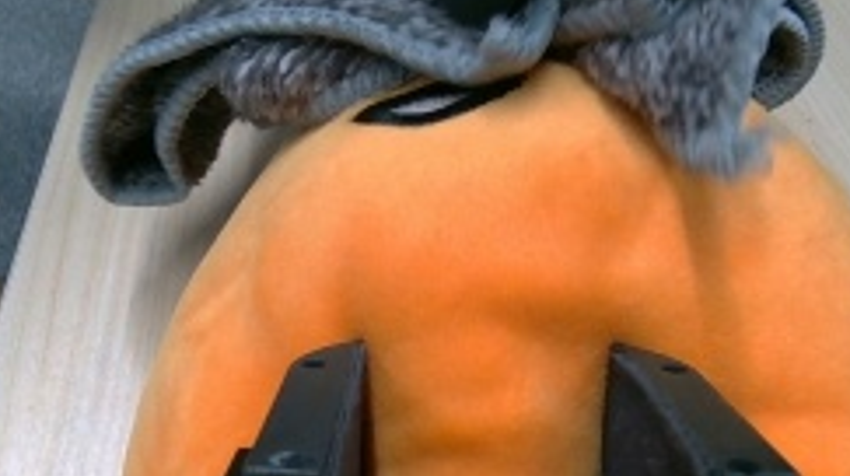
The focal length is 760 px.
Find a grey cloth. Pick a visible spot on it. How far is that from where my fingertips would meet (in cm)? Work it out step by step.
Where the fingertips would meet: pixel (469, 394), depth ≈ 11.2 cm
Grey cloth: pixel (673, 8), depth ≈ 9.7 cm
Forward = object depth - fingertip depth = 9.7 - 11.2 = -1.5 cm
Right of the fingertips ≈ 2.5 cm
Down from the fingertips ≈ -5.0 cm
Total distance = √(forward² + right² + down²) = √((-1.5)² + 2.5² + (-5.0)²) = 5.8 cm
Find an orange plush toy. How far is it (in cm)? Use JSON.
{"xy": [540, 211], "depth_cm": 9.8}
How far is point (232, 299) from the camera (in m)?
0.115
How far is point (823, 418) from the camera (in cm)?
9.6
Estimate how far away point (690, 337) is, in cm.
10.0
